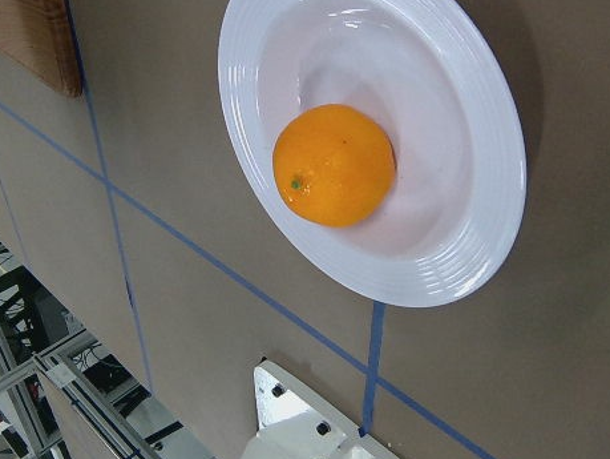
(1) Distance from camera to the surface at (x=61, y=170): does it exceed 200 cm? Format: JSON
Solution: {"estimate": false}
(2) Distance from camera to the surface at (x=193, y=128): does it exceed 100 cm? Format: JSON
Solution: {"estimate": false}
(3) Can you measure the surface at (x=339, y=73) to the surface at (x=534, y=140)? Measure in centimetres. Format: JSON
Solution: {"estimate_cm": 12.2}
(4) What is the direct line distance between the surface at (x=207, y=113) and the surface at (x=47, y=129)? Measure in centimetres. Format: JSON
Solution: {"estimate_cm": 37.6}
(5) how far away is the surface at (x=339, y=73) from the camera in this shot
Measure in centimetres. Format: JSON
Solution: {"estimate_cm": 36.3}
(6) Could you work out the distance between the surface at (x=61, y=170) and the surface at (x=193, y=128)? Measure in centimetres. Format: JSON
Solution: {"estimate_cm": 35.8}
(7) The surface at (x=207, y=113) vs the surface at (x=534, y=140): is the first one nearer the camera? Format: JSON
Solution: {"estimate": false}
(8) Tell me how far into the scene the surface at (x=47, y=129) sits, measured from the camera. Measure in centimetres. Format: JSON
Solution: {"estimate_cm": 77.8}
